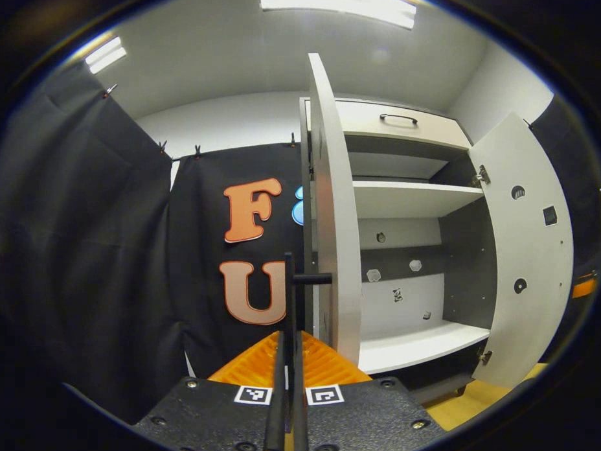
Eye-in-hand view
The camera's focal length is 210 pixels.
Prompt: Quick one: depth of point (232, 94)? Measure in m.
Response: 1.760 metres.

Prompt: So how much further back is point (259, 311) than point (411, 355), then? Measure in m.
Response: 0.416 metres.

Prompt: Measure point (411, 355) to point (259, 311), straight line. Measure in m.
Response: 0.617 metres.

